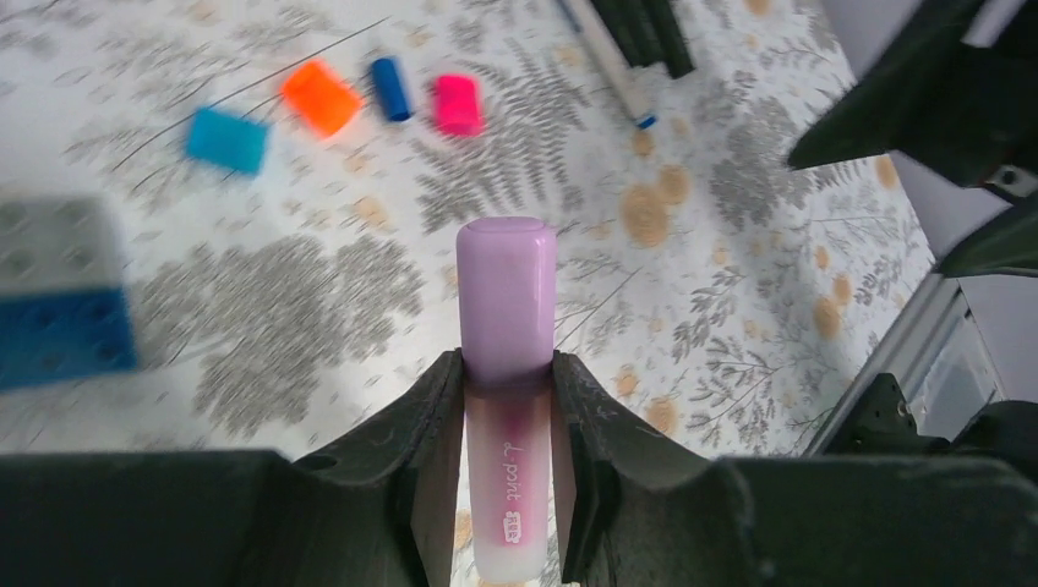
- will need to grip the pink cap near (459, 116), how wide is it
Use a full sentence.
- The real-world width of the pink cap near (459, 116) is close to 2.5 cm.
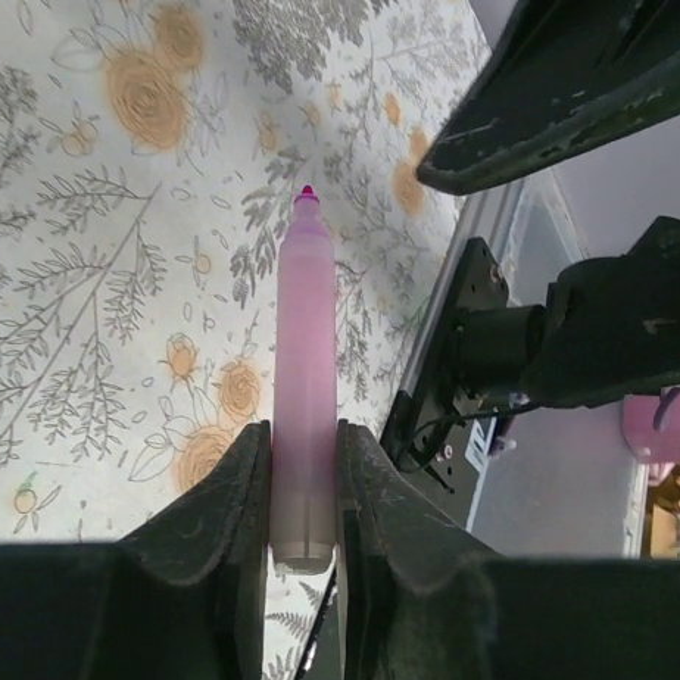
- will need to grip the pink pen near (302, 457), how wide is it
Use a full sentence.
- The real-world width of the pink pen near (302, 457) is close to 1.3 cm.
